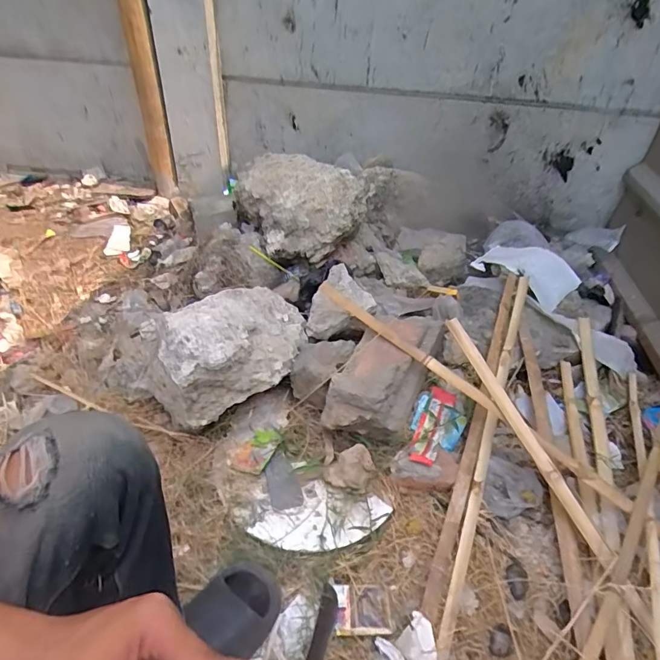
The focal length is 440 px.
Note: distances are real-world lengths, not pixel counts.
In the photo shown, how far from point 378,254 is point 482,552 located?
31.84 inches

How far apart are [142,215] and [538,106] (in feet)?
4.082

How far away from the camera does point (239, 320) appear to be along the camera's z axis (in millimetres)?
918

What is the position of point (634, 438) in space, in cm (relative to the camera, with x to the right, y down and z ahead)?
(65.0, 23.1, 94.9)

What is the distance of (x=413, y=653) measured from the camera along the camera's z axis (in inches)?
26.66

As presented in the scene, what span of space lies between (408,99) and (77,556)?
1.388 m

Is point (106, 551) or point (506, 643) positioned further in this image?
point (506, 643)

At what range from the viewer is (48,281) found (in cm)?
122.3

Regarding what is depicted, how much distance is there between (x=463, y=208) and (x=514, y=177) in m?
0.177

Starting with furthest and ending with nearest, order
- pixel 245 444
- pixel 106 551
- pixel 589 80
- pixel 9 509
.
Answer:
pixel 589 80 > pixel 245 444 > pixel 106 551 > pixel 9 509

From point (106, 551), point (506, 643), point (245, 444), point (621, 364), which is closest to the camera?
point (106, 551)

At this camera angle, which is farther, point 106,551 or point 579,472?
point 579,472

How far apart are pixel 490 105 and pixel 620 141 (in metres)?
0.393

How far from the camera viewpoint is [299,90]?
4.403 ft

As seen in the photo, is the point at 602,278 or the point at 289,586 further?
the point at 602,278

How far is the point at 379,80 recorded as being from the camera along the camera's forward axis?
131.5cm

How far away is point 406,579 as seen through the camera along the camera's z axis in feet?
2.480

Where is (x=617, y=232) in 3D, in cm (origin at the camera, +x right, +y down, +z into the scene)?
(87.2, -29.4, 134.7)

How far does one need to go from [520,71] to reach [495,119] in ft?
0.436

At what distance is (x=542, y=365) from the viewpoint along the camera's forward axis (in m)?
1.102

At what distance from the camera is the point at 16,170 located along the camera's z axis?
5.191 ft

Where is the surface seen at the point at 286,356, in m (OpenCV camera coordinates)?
(-0.091, 0.056, 0.939)

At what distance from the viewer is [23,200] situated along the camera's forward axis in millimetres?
1526
